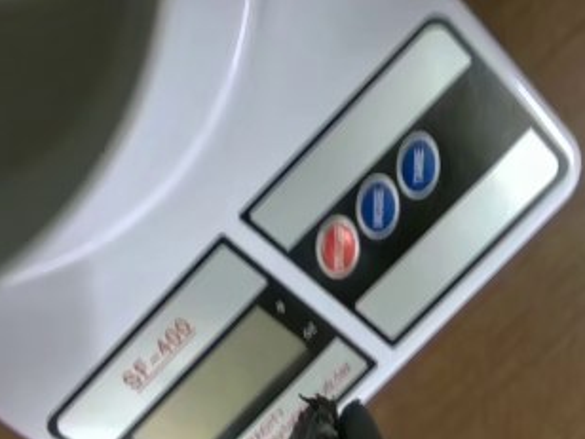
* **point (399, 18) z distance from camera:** 143 mm
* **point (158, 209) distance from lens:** 149 mm
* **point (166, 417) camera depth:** 165 mm
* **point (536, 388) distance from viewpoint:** 185 mm
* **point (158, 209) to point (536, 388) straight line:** 126 mm
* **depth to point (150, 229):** 151 mm
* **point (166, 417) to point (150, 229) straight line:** 52 mm
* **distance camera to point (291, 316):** 160 mm
